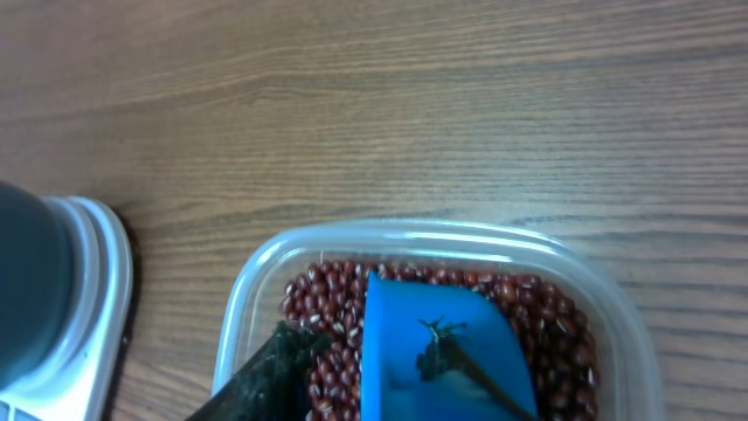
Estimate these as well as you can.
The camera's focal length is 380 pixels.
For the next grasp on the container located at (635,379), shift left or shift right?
Right

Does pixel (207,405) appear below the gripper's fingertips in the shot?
Yes

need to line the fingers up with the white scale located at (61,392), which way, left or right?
Left

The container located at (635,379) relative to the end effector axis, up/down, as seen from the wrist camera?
Down by 6.7 cm

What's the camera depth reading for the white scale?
26.7 cm

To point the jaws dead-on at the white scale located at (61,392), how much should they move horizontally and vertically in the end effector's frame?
Left by 22.1 cm, then down by 15.9 cm

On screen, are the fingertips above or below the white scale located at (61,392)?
Above

